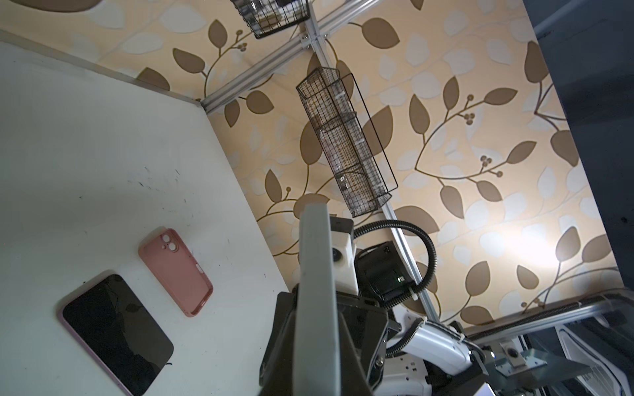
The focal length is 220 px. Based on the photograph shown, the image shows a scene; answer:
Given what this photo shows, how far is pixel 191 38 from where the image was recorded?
0.497m

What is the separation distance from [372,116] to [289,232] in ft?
1.508

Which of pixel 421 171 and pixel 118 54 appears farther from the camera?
pixel 421 171

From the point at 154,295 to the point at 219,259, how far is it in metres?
0.166

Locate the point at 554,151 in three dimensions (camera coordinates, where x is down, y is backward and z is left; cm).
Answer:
(-12.0, -62.1, -67.1)

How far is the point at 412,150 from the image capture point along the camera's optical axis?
0.683 m

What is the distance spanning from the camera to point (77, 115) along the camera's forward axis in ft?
1.178

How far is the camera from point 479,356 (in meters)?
0.420

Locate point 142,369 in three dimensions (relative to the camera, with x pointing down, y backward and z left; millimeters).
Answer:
(220, -302, 237)

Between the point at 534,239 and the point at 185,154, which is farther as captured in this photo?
the point at 534,239

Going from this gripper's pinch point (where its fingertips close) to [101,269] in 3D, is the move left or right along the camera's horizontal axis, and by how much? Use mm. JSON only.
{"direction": "left", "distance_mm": 300}

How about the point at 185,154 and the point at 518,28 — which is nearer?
the point at 185,154

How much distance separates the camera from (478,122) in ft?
2.110

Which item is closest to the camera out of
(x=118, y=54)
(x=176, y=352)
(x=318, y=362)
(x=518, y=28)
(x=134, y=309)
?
(x=318, y=362)

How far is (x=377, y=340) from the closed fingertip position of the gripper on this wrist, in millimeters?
156

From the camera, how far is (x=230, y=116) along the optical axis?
775mm

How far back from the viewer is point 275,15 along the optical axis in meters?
0.308

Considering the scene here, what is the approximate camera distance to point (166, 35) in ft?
1.515

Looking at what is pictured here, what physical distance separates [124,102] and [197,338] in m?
0.458

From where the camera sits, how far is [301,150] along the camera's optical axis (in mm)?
750

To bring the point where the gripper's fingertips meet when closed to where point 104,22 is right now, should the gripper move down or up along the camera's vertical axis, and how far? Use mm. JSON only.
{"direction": "up", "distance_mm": 335}

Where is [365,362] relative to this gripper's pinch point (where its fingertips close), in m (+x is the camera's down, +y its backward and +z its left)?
(0.088, -0.103, -0.044)

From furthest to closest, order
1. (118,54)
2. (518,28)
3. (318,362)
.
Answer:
(518,28)
(118,54)
(318,362)

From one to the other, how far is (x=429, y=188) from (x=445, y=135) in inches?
6.08

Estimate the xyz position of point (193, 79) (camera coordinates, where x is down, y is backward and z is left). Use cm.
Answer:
(-31.1, -62.3, 34.7)

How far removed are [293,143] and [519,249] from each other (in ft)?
2.522

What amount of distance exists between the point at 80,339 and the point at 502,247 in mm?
947
